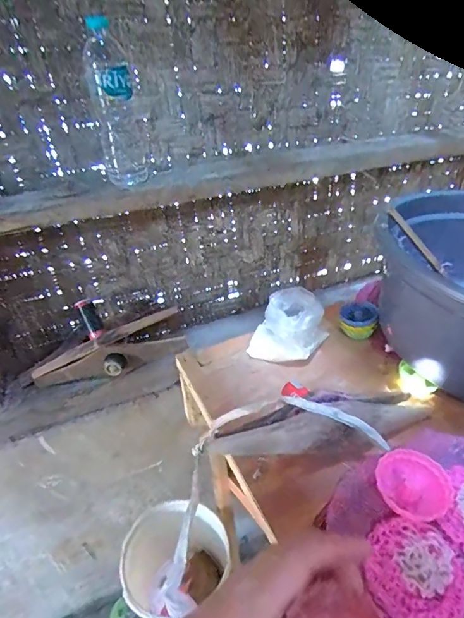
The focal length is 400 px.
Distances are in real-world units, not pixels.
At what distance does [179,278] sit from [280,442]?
49.5cm

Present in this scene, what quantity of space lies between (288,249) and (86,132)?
483 millimetres

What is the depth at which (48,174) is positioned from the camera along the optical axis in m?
0.667

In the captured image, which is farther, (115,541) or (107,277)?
(115,541)

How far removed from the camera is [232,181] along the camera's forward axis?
69.6 centimetres

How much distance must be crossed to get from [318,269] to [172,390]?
463 mm

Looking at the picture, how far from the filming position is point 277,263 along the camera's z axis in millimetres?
928

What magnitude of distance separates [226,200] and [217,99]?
0.186 meters

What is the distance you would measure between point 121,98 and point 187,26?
185 millimetres

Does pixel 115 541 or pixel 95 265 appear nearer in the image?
pixel 95 265

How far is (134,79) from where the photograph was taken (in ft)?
2.131

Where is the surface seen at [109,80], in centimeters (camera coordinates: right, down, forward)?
(-17.8, -33.1, 57.3)

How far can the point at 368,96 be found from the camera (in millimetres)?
823

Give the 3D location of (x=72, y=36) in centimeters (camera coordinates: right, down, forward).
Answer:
(-23.7, -40.5, 58.7)

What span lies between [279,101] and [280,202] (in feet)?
0.648

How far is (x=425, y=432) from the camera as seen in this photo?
402 millimetres

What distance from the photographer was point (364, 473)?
1.222ft

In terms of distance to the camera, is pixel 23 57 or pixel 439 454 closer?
pixel 439 454

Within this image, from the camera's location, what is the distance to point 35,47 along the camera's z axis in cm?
59.6

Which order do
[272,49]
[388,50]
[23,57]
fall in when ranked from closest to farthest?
[23,57], [272,49], [388,50]

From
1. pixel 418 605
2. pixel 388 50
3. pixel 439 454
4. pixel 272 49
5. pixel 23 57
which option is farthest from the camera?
pixel 388 50

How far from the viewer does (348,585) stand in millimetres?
243

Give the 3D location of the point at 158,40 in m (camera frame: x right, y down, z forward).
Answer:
(-0.119, -0.437, 0.643)
